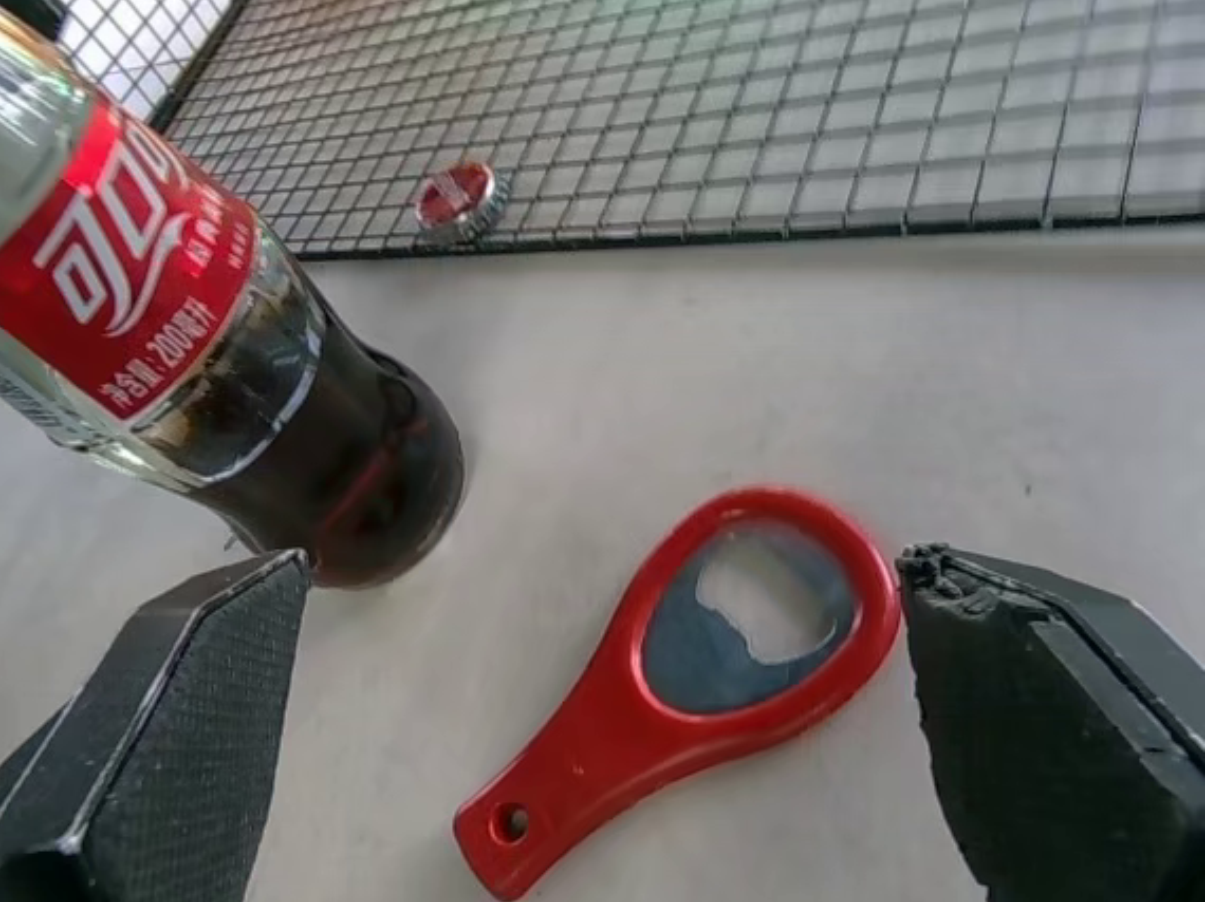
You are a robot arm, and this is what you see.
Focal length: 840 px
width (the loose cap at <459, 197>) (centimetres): 3
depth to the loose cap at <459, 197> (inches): 9
